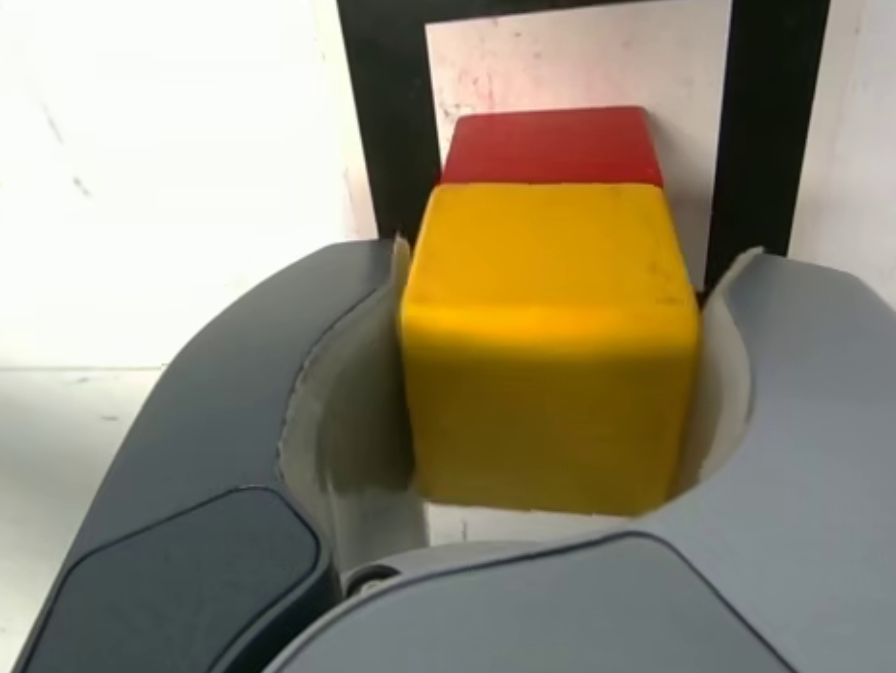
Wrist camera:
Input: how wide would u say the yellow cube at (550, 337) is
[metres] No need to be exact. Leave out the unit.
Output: 0.04
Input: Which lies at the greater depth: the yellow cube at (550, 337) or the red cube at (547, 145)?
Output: red cube
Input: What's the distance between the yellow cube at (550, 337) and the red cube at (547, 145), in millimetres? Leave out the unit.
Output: 62
